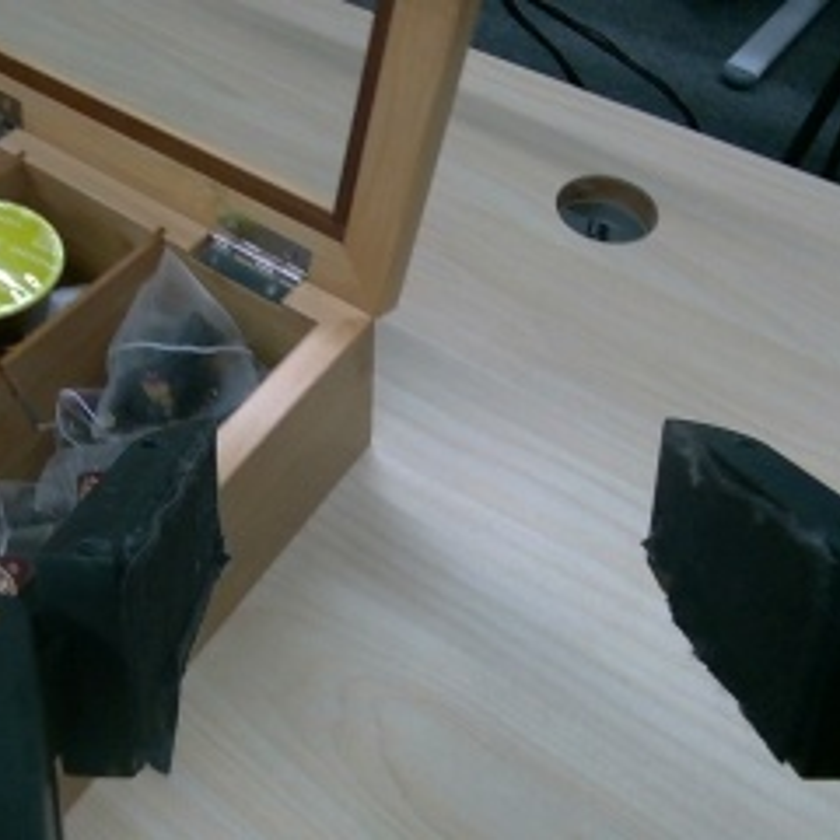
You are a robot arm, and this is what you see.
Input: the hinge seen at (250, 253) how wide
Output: 19 millimetres
